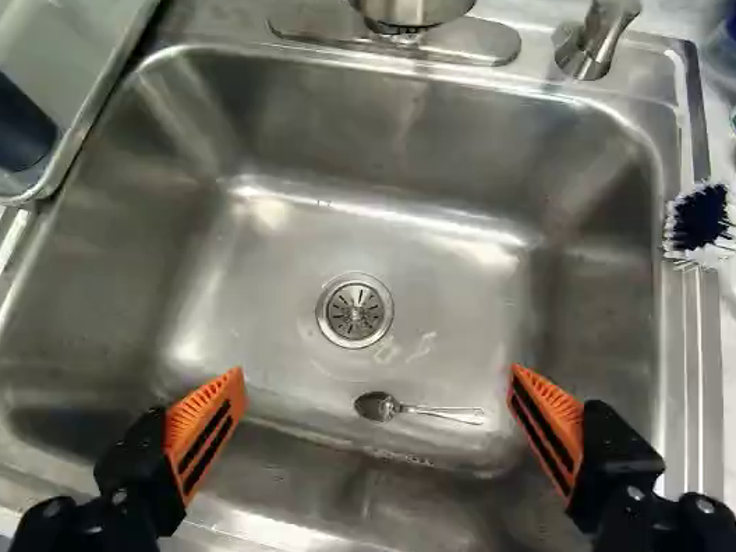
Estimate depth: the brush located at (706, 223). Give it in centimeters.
23.4

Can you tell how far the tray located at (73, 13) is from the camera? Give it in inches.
15.6

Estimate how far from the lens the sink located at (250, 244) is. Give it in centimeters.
51.0

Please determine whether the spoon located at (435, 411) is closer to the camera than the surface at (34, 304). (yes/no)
no

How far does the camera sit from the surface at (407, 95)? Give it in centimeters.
35.9

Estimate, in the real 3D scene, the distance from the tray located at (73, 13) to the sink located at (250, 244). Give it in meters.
0.327

